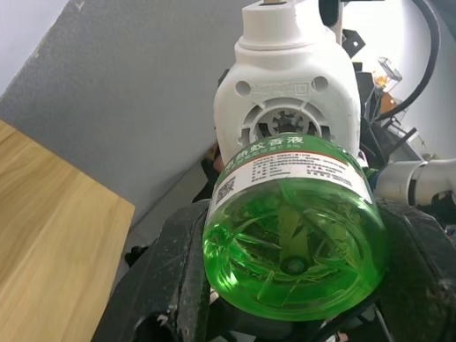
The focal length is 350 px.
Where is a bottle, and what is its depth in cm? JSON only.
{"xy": [292, 240], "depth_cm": 8.0}
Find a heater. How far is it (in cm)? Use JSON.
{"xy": [285, 95], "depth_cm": 11.2}
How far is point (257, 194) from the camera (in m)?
0.075
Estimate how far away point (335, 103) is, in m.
0.111
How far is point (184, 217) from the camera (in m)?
0.082
